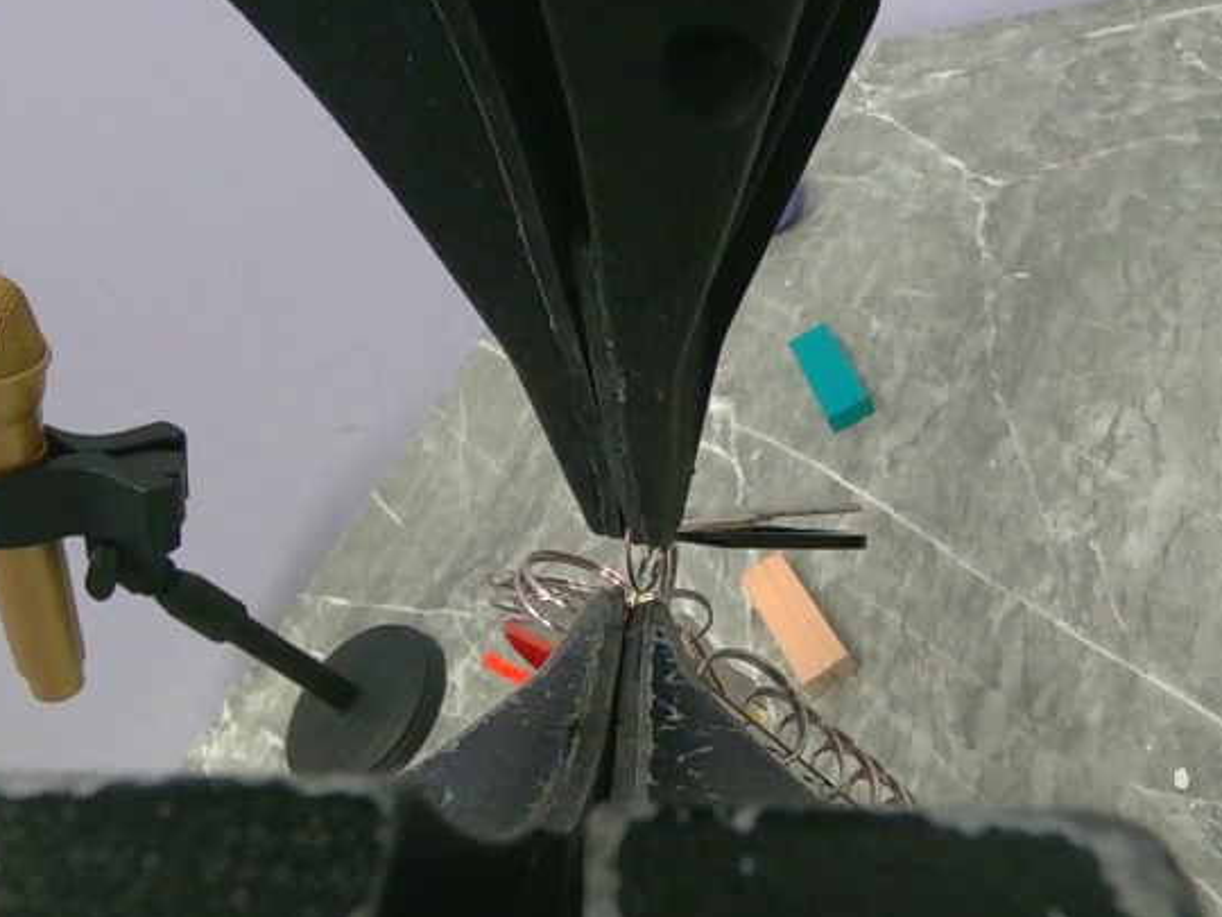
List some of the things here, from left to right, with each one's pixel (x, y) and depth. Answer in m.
- wooden block: [815, 655], 0.440 m
- teal block: [833, 381], 0.543 m

